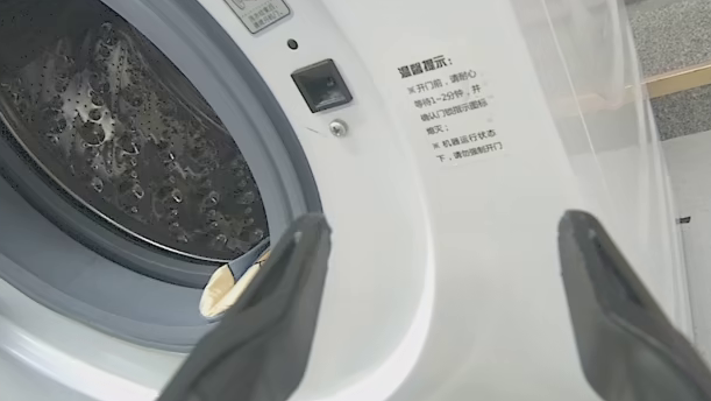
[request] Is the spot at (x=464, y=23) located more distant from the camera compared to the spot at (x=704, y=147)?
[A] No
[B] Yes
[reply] A
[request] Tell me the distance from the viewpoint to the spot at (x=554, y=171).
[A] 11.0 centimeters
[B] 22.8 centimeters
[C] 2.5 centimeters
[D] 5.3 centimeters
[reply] B
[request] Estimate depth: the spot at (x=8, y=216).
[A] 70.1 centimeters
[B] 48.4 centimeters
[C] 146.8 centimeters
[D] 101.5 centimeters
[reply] B
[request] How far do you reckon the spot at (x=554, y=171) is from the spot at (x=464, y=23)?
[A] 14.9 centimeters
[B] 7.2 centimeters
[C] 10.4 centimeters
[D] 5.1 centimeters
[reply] B
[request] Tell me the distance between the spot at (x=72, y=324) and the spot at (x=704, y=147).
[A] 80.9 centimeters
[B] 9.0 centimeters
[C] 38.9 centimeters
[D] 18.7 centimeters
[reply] A
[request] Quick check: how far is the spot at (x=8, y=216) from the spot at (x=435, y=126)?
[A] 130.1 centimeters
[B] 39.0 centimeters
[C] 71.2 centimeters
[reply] B
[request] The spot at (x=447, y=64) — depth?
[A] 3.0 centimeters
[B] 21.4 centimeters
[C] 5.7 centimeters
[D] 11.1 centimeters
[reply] B
